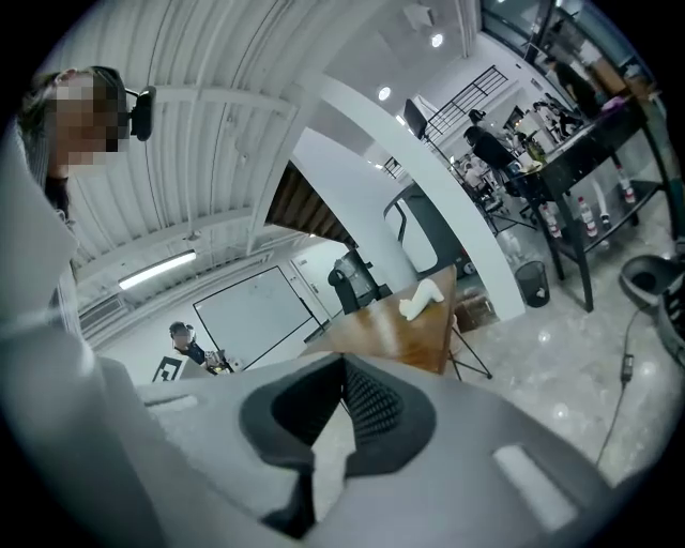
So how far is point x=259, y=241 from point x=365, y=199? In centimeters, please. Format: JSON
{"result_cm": 234.8}
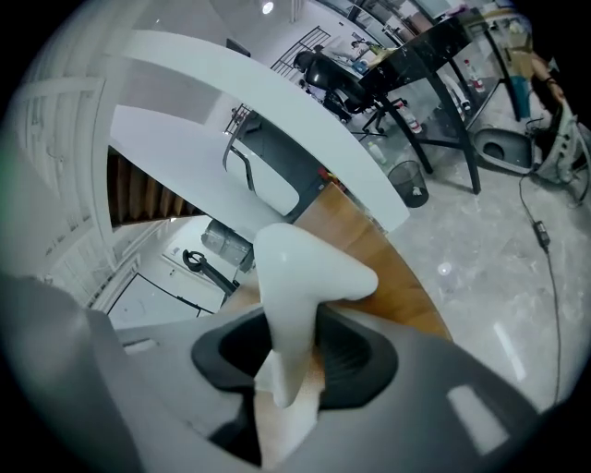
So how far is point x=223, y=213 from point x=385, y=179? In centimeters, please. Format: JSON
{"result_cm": 119.0}
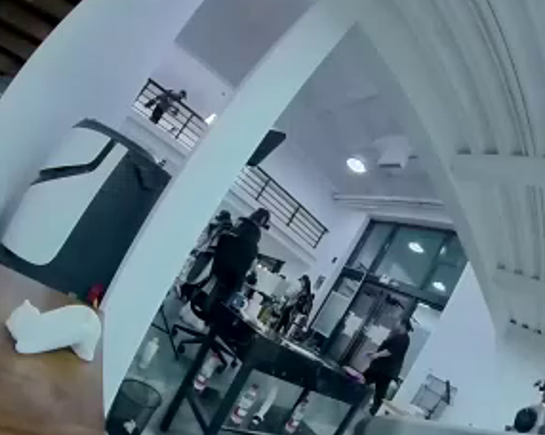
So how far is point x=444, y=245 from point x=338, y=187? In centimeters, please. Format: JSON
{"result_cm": 319.5}
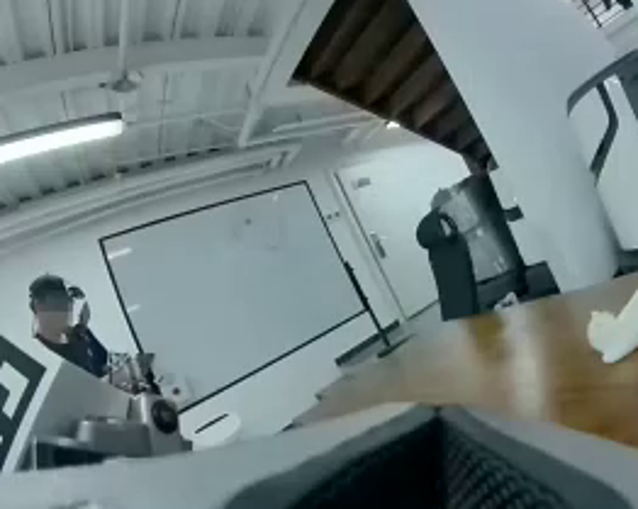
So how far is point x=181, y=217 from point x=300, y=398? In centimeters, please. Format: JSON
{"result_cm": 202.9}
